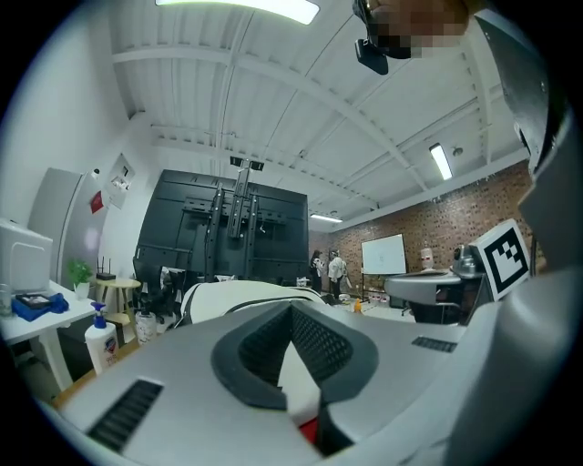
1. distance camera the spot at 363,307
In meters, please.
roughly 3.04 metres
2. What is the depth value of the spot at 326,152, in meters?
roughly 2.26 metres
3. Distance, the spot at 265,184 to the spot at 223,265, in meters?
roughly 2.87 metres
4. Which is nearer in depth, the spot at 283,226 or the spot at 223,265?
the spot at 223,265
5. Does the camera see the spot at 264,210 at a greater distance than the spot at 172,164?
no
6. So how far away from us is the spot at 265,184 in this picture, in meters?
roughly 3.31 metres
